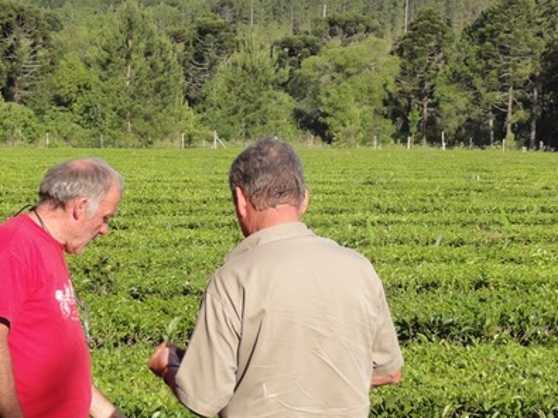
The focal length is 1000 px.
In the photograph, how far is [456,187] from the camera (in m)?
26.4

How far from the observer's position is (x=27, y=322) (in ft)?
12.0

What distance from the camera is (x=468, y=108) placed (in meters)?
80.1

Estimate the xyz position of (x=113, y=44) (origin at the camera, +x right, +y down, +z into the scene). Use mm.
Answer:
(-9644, -9597, 58357)

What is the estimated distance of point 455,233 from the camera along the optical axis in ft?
54.1

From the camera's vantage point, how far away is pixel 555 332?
9944mm

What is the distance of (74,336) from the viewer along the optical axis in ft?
12.5

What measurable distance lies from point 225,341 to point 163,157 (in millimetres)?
37843

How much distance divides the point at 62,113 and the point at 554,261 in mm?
59208

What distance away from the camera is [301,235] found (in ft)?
10.7

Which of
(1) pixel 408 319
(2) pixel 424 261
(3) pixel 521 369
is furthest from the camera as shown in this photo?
(2) pixel 424 261

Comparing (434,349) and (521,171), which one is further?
(521,171)

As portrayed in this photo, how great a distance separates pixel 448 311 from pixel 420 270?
2465 millimetres

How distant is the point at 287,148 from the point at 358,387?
2.71 ft

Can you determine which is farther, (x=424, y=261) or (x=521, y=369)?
(x=424, y=261)

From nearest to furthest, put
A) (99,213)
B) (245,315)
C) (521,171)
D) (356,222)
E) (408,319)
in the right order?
(245,315)
(99,213)
(408,319)
(356,222)
(521,171)

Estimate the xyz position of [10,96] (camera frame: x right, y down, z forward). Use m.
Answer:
(-21.07, -8.81, 78.36)

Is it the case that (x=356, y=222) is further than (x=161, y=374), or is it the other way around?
(x=356, y=222)

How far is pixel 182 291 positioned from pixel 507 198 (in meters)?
14.2

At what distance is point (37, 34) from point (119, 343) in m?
74.6

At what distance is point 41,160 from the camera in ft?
118

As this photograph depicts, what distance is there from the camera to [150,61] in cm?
5909

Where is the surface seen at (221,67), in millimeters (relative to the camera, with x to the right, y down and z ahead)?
(-3906, -9561, 67463)
